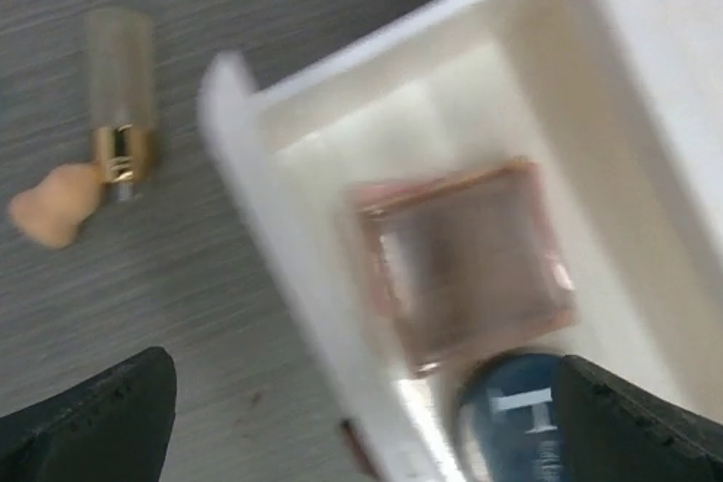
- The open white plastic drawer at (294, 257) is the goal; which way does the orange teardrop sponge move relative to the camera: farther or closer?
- closer
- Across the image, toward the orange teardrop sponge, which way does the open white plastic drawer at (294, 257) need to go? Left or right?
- left
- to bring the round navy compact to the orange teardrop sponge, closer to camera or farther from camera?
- farther
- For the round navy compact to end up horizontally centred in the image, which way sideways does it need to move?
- left
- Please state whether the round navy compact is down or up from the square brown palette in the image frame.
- down
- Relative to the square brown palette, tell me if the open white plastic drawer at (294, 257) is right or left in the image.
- left
